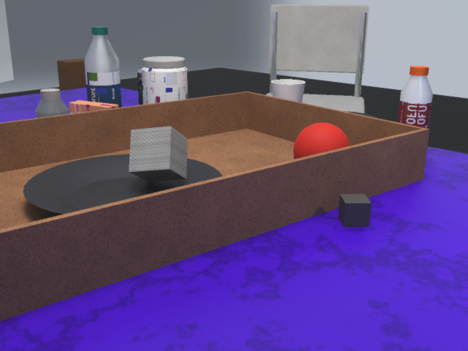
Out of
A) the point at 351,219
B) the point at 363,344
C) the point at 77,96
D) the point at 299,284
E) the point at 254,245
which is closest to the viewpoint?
the point at 363,344

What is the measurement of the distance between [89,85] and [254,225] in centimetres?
55.1

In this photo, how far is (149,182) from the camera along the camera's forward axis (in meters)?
0.75

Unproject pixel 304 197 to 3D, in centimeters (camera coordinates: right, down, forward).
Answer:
(8.2, 2.5, 63.4)

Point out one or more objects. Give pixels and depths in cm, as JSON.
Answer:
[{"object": "bottle", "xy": [102, 69], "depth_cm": 99.3}]

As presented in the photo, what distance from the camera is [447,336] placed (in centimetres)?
42.3

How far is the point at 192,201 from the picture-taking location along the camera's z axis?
532 millimetres

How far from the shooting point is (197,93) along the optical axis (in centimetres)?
518.7

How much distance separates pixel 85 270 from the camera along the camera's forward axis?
476mm

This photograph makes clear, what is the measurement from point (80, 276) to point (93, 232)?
0.133 feet

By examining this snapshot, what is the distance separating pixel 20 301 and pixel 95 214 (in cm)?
9.2

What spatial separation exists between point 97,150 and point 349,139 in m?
0.41

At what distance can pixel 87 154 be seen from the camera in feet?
2.88

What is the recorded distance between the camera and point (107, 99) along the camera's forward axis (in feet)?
3.32

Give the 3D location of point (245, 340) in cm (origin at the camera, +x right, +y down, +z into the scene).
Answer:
(0.9, 12.6, 41.6)

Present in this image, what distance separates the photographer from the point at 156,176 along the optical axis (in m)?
0.72

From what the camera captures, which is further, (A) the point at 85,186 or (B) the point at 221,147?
(B) the point at 221,147

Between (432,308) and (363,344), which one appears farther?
(432,308)
